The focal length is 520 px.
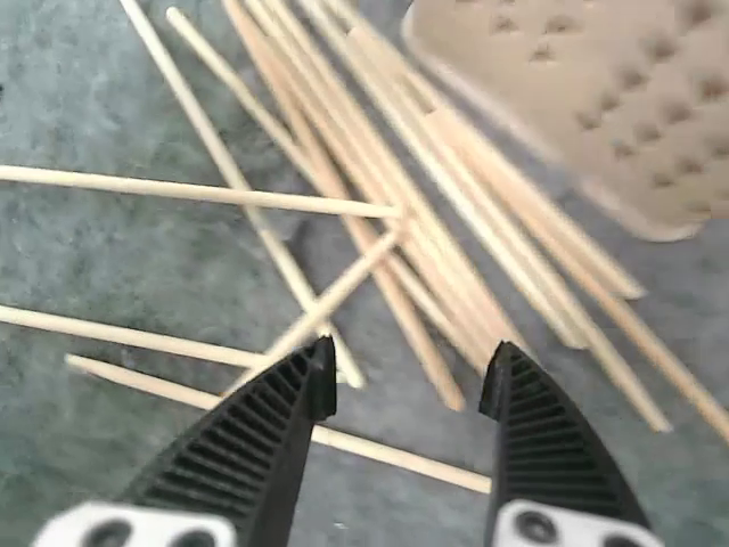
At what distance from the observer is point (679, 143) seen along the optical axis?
146 mm

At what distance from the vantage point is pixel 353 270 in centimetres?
19.8

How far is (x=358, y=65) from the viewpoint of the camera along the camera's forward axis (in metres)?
0.21

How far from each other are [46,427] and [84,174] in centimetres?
10.0

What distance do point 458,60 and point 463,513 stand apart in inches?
6.59

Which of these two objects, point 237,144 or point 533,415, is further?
point 237,144

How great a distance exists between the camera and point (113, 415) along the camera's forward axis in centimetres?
19.7

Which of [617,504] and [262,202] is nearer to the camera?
[617,504]

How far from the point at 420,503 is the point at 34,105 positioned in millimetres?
224

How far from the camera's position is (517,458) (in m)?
0.09

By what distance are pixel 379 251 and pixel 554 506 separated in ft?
0.43

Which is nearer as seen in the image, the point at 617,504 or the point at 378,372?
the point at 617,504

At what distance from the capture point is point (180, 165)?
0.697ft

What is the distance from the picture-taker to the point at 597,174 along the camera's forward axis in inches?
7.40

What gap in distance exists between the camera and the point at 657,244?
202mm

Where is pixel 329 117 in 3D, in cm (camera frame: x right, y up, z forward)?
(-1.2, 6.1, 21.1)

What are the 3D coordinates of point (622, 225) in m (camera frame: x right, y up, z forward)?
(0.102, 0.017, 0.202)

